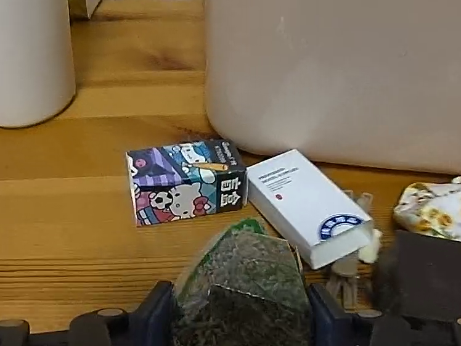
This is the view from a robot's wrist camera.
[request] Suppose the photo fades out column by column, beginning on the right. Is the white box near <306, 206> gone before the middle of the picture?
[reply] Yes
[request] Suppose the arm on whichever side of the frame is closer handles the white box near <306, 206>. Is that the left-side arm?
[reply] No
